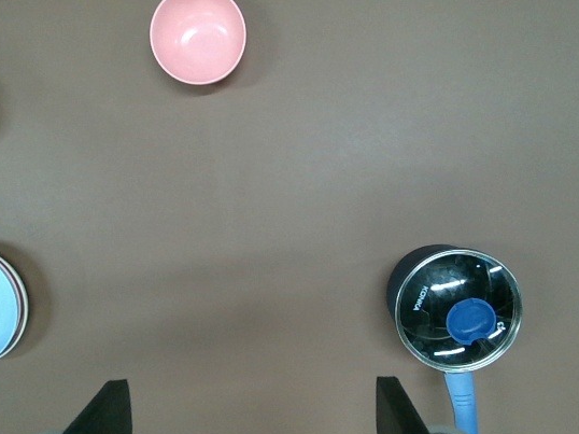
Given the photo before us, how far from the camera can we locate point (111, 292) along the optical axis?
0.67m

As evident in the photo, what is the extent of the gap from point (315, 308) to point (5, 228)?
0.52 metres

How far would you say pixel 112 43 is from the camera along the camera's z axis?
2.117ft

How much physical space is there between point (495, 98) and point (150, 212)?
555 millimetres

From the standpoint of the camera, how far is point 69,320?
0.67m

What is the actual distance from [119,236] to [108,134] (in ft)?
0.53

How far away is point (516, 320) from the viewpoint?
1.843ft

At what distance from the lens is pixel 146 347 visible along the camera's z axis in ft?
2.20

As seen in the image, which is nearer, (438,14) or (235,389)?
(438,14)

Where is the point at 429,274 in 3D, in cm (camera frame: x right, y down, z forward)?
(18.8, 7.7, 55.9)

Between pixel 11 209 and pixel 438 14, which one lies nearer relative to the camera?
pixel 438 14

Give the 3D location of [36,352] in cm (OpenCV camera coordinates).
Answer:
(-42.7, 22.9, 67.9)

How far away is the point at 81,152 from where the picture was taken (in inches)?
25.89

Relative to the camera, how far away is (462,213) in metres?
0.64

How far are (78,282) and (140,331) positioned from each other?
13.0cm

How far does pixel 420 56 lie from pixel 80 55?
0.52 meters

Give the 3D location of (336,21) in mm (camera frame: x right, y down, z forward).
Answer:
(69, -291, 630)

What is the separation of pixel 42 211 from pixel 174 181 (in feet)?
0.74

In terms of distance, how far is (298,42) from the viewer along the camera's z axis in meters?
0.63

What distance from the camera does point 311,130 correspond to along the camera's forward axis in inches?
25.26
